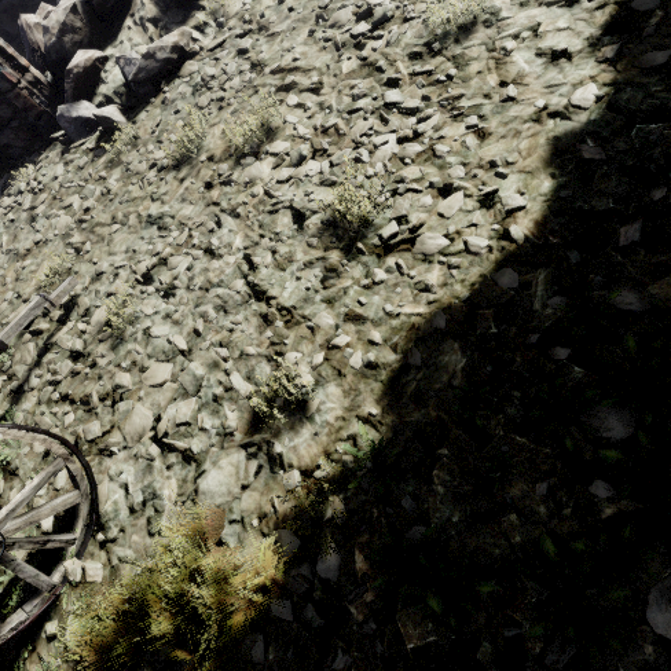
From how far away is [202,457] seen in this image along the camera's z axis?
2528 millimetres

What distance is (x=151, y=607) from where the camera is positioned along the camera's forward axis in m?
2.21

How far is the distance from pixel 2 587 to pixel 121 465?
1.10 m

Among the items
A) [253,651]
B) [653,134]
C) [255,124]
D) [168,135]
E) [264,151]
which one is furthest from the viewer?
[168,135]

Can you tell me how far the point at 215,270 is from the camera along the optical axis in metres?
3.15

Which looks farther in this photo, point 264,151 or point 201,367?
point 264,151

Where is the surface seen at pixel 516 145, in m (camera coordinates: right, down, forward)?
(1.03, -1.09, 2.58)

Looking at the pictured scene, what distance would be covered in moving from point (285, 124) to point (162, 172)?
1254 millimetres

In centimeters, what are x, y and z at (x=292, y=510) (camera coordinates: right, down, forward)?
(-21, 84, 208)

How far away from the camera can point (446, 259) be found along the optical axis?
2.42 meters

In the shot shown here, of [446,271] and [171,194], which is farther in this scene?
[171,194]

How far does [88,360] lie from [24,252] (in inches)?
78.0

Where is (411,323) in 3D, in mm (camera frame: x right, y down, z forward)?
(403, -61, 2357)

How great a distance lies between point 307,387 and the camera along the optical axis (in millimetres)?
2438

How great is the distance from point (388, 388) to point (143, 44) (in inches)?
193

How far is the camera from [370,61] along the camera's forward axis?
3.45m

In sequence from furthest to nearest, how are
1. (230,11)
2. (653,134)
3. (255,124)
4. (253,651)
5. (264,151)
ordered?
1. (230,11)
2. (255,124)
3. (264,151)
4. (653,134)
5. (253,651)

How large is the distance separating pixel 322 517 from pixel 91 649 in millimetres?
1344

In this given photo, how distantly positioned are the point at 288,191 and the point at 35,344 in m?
2.51

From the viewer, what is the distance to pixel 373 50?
3474 mm

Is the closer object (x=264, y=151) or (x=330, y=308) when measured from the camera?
(x=330, y=308)

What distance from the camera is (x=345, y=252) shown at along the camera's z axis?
2.74m

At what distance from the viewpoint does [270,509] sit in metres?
2.24
